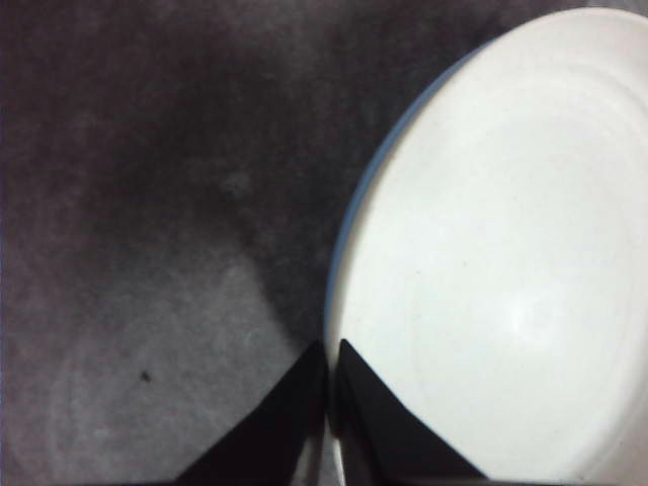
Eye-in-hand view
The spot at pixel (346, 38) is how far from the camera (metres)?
0.157
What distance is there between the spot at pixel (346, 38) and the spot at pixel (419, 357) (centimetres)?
11.3
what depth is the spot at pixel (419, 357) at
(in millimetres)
163
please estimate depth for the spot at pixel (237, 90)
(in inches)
5.7
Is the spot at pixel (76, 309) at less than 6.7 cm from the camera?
no
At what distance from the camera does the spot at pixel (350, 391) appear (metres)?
0.093
